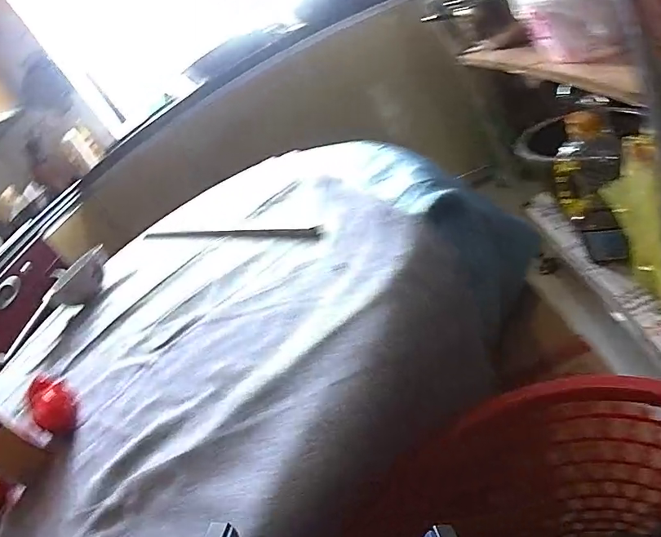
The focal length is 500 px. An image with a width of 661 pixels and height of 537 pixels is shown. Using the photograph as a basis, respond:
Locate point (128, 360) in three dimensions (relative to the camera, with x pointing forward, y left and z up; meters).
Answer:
(0.436, 0.188, -0.079)

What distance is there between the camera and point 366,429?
0.738 feet

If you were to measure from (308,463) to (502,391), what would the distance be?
258mm

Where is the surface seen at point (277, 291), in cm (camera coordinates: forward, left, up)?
(37.8, 4.0, -1.7)

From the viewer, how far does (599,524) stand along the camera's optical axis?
25.2cm

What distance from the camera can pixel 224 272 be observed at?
0.47 m

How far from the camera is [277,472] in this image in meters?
0.21

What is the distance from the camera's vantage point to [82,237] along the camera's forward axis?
5.058ft

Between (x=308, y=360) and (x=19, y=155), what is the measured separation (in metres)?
2.40

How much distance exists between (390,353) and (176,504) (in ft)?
0.45

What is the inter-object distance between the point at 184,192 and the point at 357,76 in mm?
699

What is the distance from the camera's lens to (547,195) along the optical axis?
3.623 feet

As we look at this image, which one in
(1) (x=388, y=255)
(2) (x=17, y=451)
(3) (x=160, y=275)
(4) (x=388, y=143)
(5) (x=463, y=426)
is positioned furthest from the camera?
(4) (x=388, y=143)

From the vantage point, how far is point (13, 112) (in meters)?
1.87

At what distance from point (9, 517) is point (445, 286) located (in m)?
0.40

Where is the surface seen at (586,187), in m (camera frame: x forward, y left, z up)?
(0.746, -0.412, 0.155)

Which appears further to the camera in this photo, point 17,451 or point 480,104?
point 480,104

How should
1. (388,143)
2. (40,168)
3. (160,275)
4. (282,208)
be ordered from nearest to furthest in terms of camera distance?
(282,208), (160,275), (388,143), (40,168)

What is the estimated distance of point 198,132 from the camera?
162.8 centimetres

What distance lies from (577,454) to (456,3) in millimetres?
855

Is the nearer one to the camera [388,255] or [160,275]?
[388,255]

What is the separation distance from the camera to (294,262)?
0.41 meters

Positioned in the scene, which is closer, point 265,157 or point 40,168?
point 265,157
